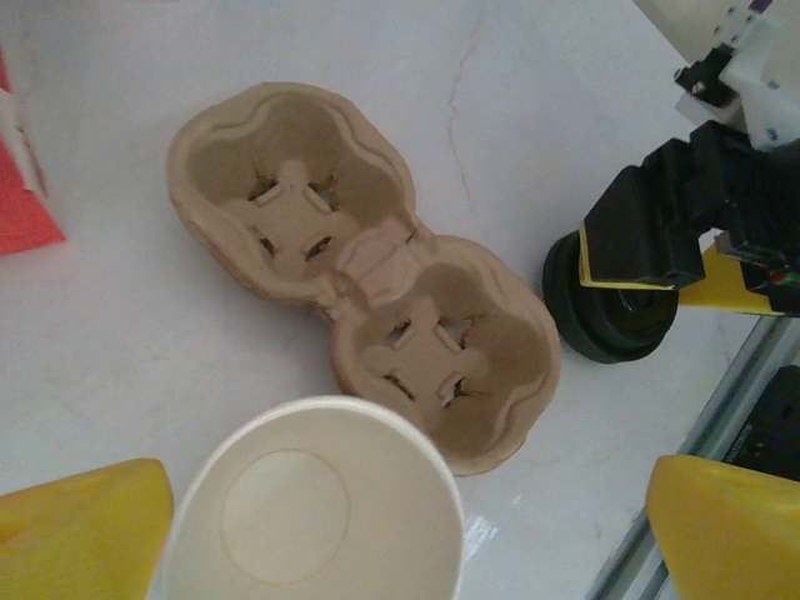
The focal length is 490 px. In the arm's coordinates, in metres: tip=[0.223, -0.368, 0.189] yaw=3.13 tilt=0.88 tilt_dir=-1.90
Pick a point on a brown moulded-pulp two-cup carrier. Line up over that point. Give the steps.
Brown moulded-pulp two-cup carrier: pixel (293, 190)
Going straight down, the gripper lands at: (290, 488)
Offset right in the image ≈ -0.012 m
Offset up in the image ≈ 0.157 m
Image right, in the arm's axes = (cos(yaw), sin(yaw)) = (cos(3.13), sin(3.13)) = (-1.000, 0.012)
Image up, in the arm's axes = (-sin(yaw), cos(yaw)) = (-0.012, -1.000)
Move = offset right × image right + offset up × image up = -0.012 × (-1.000, 0.012) + 0.157 × (-0.012, -1.000) = (0.010, -0.157) m
Goal = tip + move = (0.223, -0.368) + (0.010, -0.157) = (0.233, -0.525) m
Length of the move = √(0.010² + (-0.157)²) = 0.157 m
Already lined up (within 0.02 m)? 0.157 ≥ 0.02, so no
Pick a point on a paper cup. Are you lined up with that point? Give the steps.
Paper cup: pixel (326, 500)
Going straight down, the gripper lands at: (290, 488)
Offset right in the image ≈ 0.019 m
Offset up in the image ≈ -0.006 m
Image right, in the arm's axes = (cos(yaw), sin(yaw)) = (cos(3.13), sin(3.13)) = (-1.000, 0.012)
Image up, in the arm's axes = (-sin(yaw), cos(yaw)) = (-0.012, -1.000)
Move = offset right × image right + offset up × image up = 0.019 × (-1.000, 0.012) + (-0.006) × (-0.012, -1.000) = (-0.019, 0.006) m
Goal = tip + move = (0.223, -0.368) + (-0.019, 0.006) = (0.204, -0.362) m
Length of the move = √((-0.019)² + 0.006²) = 0.01992 m
Lined up (within 0.02 m)? 0.01992 < 0.02, so yes
